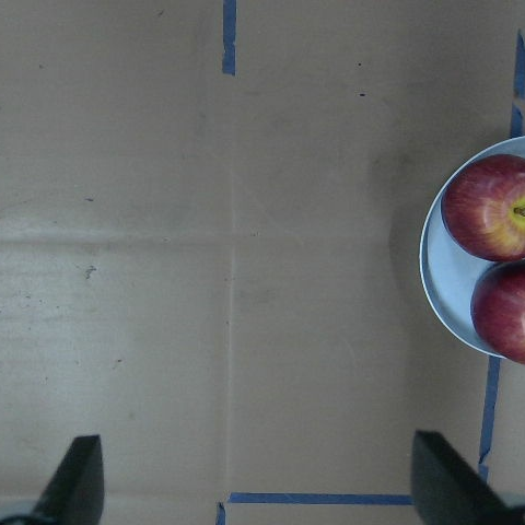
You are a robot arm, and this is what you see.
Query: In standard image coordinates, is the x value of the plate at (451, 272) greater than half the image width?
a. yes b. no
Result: a
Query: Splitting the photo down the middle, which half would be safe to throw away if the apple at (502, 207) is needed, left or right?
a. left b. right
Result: a
